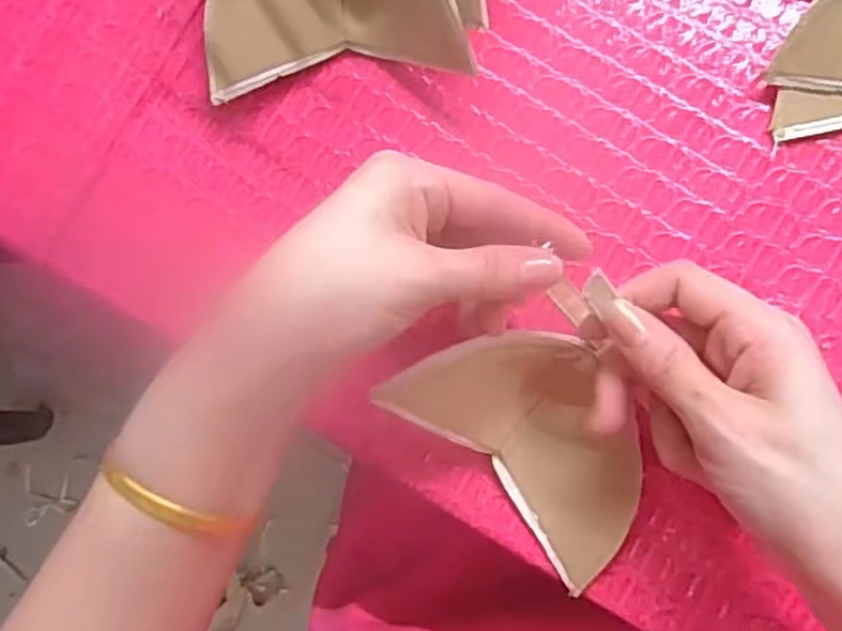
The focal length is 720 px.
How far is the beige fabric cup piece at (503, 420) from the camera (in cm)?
27.3
